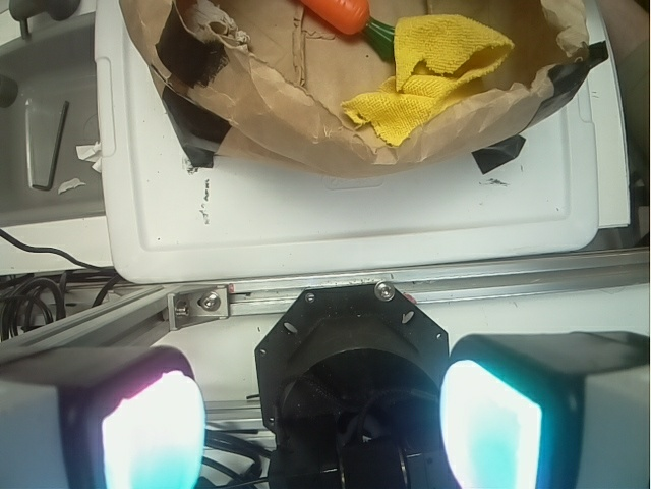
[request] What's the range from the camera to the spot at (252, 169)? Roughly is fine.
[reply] Close to 30 cm.
